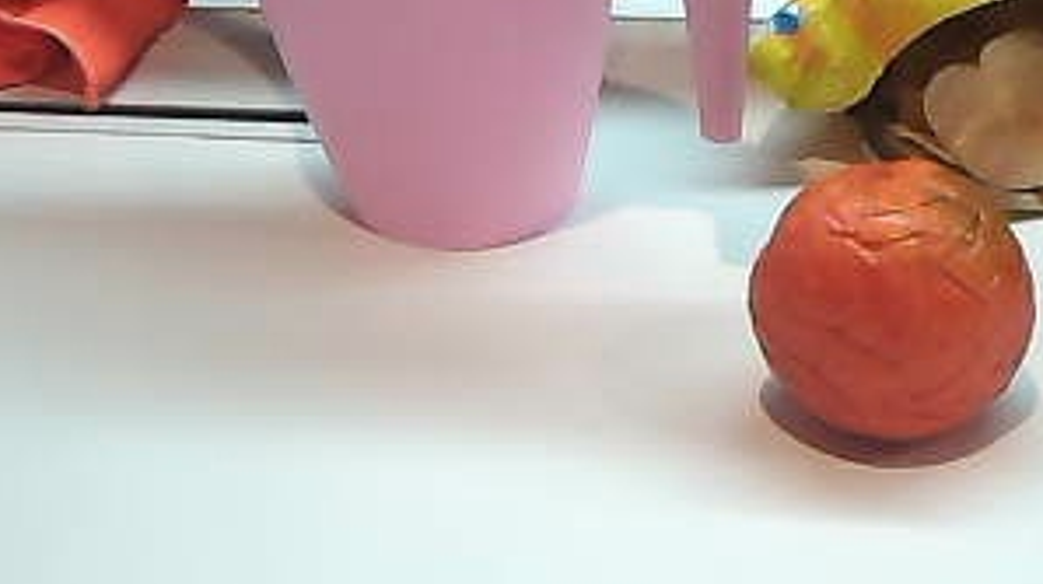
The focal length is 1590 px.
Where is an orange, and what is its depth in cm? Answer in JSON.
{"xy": [890, 298], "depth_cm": 38.8}
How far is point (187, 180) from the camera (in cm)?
59.7
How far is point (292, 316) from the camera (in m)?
0.498
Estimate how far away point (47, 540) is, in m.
0.399
